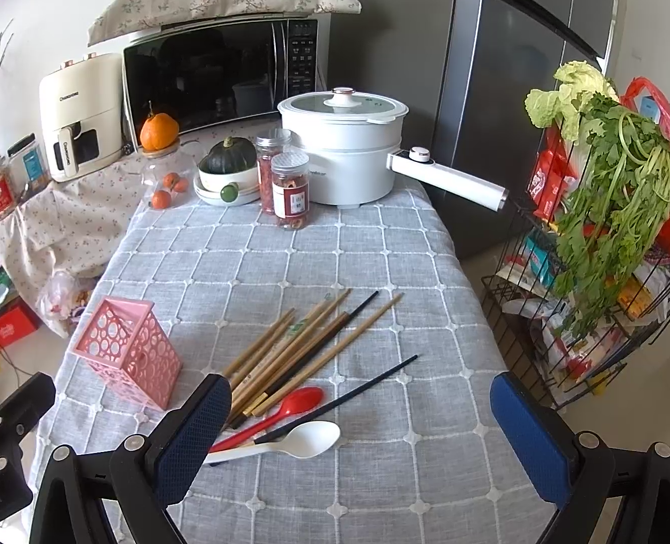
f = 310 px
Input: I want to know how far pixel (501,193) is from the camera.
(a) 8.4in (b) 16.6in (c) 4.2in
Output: b
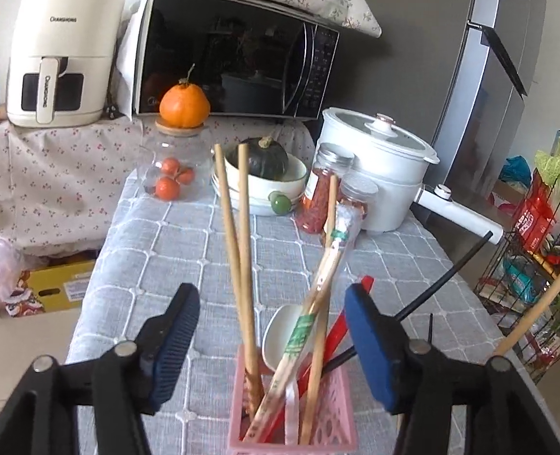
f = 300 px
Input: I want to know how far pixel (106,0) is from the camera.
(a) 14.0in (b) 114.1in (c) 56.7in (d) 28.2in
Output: a
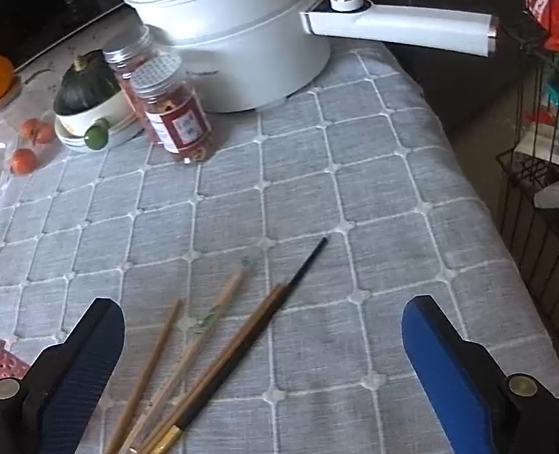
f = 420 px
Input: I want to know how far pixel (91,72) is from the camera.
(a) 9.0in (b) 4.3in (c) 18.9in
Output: c
